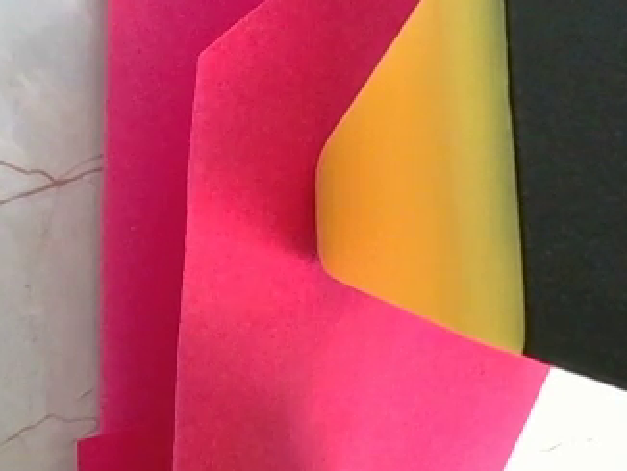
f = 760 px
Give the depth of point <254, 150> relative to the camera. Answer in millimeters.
109mm
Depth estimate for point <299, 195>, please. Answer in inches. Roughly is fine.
4in
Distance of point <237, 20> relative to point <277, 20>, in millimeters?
6mm
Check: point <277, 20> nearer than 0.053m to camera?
no
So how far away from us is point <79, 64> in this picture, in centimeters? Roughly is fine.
10cm
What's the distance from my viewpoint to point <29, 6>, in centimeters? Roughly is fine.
9cm
